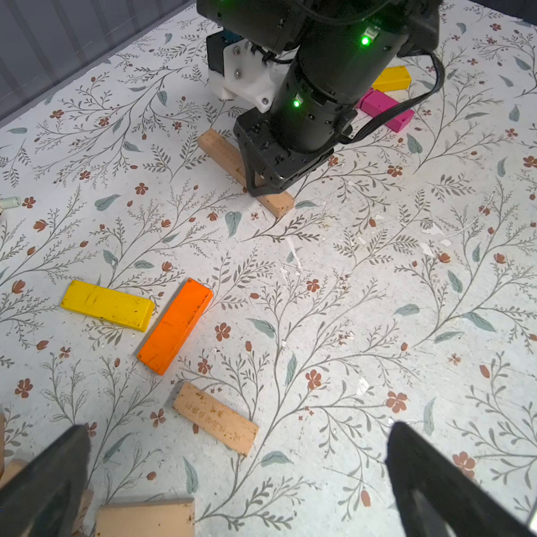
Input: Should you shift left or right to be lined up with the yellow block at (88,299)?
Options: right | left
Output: left
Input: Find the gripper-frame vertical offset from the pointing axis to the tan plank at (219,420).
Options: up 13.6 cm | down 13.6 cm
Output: down 13.6 cm
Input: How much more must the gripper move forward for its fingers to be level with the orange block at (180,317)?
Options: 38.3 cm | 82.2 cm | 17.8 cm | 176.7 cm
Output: 17.8 cm
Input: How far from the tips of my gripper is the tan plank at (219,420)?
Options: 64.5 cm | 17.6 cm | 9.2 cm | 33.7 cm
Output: 17.6 cm
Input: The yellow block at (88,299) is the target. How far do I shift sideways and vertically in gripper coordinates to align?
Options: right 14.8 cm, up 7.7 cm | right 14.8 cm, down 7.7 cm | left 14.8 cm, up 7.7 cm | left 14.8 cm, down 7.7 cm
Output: left 14.8 cm, down 7.7 cm
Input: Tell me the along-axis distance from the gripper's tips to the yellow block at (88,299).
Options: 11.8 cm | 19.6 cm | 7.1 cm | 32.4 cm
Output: 19.6 cm
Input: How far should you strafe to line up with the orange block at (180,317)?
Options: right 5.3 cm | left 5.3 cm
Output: left 5.3 cm
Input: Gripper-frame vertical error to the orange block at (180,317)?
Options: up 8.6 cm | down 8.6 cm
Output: down 8.6 cm
